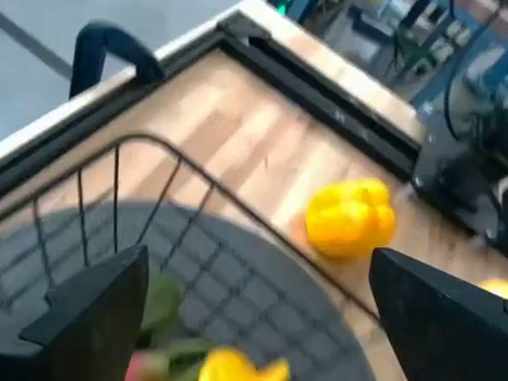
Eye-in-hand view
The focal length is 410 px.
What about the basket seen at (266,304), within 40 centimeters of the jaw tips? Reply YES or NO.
YES
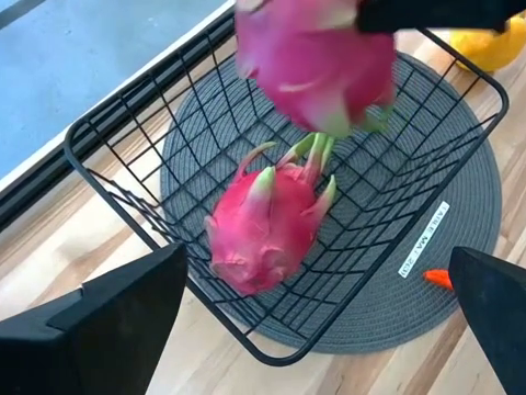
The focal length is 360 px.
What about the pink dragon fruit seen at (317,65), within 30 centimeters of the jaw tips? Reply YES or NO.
YES
